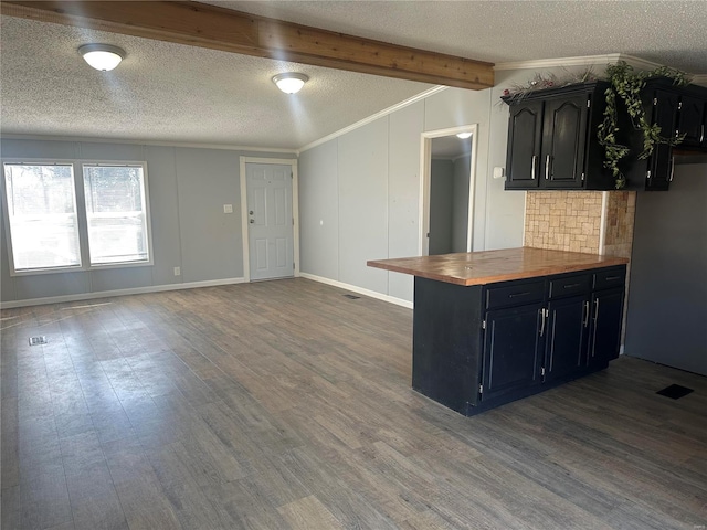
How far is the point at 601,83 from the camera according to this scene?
327cm

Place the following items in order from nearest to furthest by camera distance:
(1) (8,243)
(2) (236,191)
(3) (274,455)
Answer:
(3) (274,455) < (1) (8,243) < (2) (236,191)

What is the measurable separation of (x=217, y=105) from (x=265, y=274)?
350 centimetres

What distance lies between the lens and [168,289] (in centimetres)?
694

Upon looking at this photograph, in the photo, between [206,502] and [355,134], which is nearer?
[206,502]

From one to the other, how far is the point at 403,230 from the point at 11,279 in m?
5.16

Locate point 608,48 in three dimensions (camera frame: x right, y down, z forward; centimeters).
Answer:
(189, -161, 331)

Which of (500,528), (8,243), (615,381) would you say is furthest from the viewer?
(8,243)

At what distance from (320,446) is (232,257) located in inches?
212

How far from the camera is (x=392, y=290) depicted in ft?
19.4

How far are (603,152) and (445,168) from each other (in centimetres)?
532

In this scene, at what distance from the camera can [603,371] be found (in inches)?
141

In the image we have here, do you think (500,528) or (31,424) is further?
(31,424)

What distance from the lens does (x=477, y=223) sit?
460cm

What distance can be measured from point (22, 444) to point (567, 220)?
13.7 feet

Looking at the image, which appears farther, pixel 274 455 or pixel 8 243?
pixel 8 243

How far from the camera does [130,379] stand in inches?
137

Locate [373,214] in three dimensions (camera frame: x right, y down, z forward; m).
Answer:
(0.28, -0.69, 6.11)

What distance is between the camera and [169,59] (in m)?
3.48

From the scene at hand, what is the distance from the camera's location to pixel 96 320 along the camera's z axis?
17.1 feet

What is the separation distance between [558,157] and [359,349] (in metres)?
2.33

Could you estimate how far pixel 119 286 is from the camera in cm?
659

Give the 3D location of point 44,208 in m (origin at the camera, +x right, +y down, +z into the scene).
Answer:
(-4.15, -0.76, 6.00)
